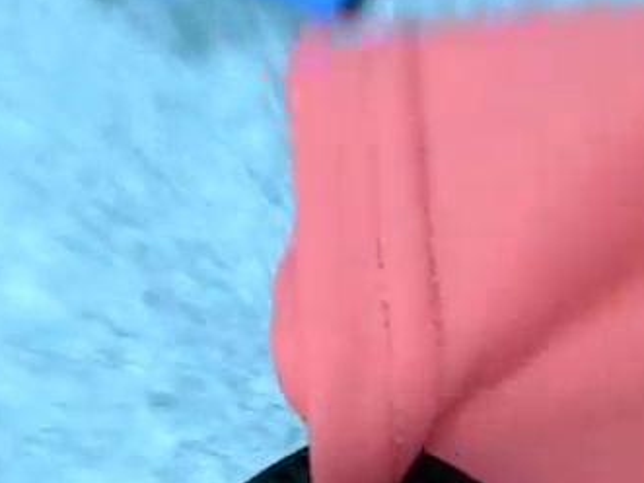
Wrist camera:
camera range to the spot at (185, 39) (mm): 153
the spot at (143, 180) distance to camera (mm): 159
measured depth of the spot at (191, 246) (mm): 162
